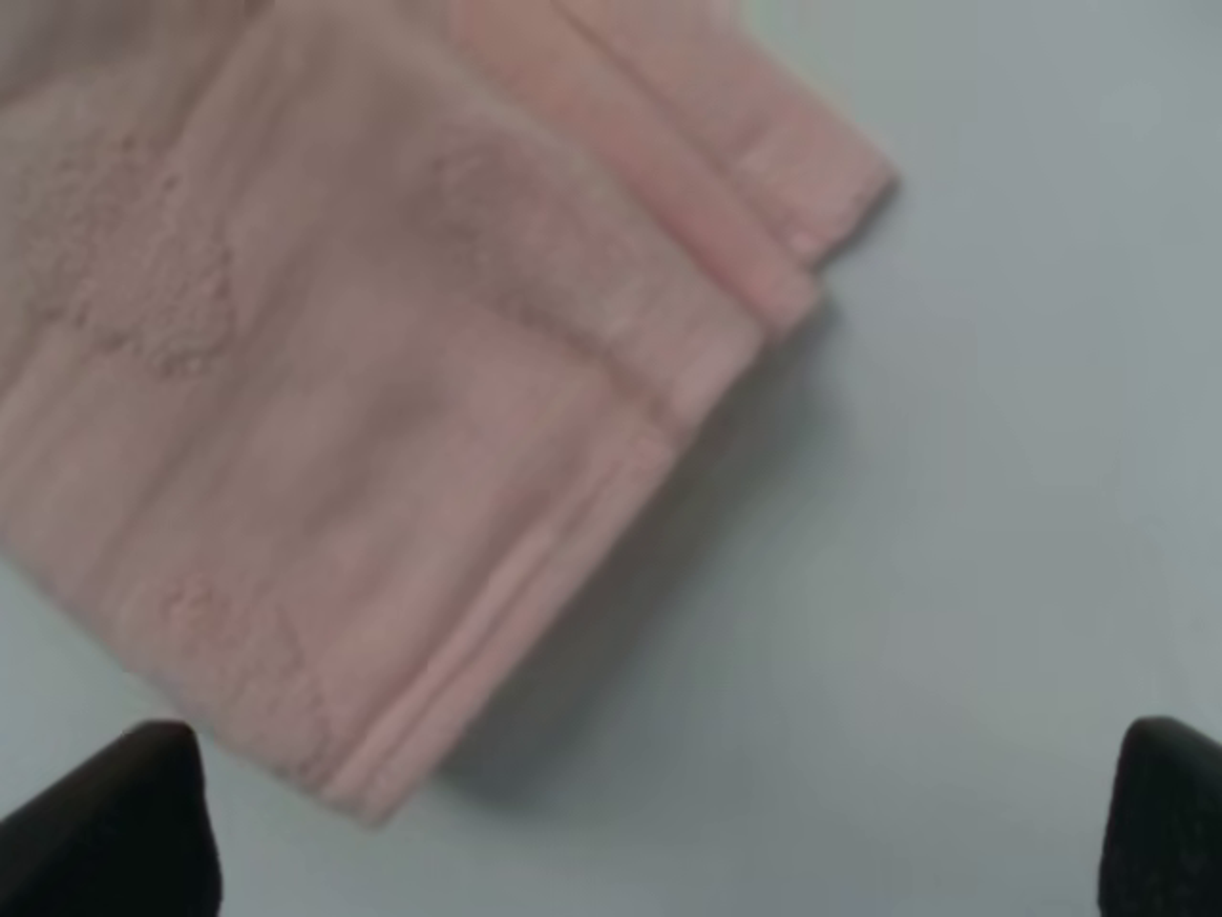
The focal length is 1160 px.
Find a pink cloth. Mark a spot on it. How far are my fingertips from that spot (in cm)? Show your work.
Where the fingertips would meet: pixel (639, 750), depth ≈ 12.0 cm
Pink cloth: pixel (358, 362), depth ≈ 17.7 cm
Forward = object depth − fingertip depth = 17.7 − 12.0 = 5.7 cm
Right of the fingertips ≈ -4.1 cm
Down from the fingertips ≈ -4.5 cm
Total distance = √(forward² + right² + down²) = √(5.7² + (-4.1)² + (-4.5)²) = 8.3 cm
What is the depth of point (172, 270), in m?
0.177
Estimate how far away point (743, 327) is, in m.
0.168
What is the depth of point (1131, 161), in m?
0.182
